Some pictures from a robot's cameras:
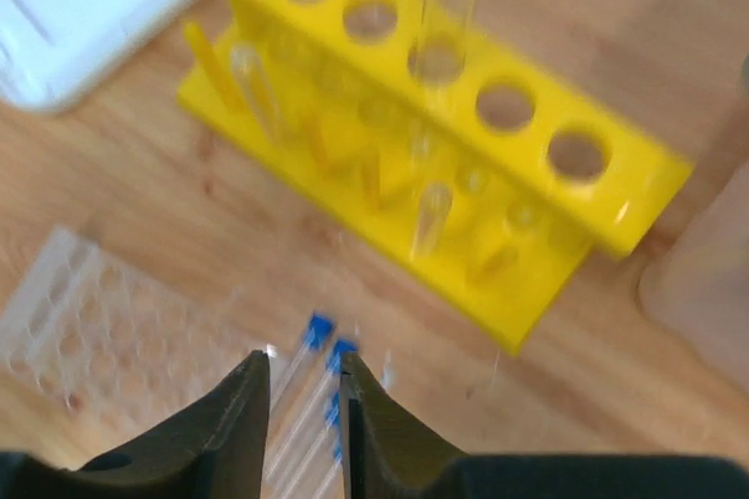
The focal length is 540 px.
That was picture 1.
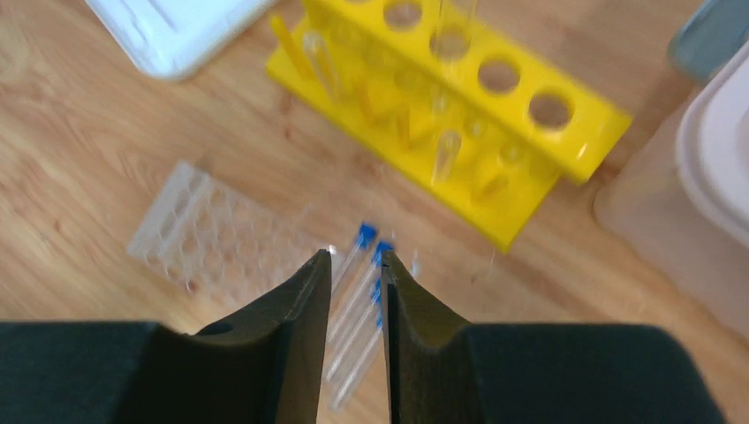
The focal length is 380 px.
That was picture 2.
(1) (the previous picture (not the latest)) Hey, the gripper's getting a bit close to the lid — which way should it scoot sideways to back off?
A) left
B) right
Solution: B)
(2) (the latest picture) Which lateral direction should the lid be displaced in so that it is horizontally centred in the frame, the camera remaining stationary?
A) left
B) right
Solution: B)
